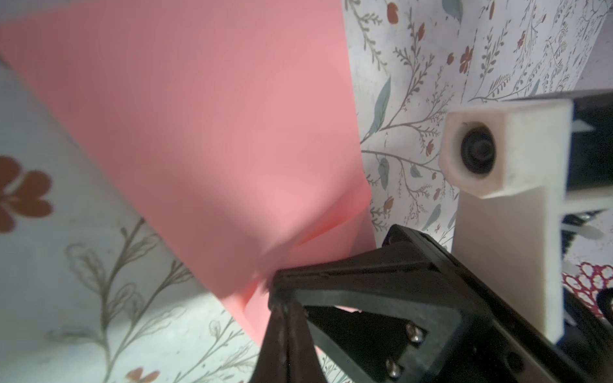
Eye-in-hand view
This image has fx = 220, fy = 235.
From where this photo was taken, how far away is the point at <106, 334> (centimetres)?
Looks like 7.0 centimetres.
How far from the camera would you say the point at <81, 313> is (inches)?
I'd say 2.5 inches.
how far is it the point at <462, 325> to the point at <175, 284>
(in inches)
They're about 4.4 inches apart.
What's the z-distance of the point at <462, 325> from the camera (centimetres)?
It's about 8.8 centimetres away.
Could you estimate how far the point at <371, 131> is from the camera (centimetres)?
It's roughly 12.4 centimetres from the lens.
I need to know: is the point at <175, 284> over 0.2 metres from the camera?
No
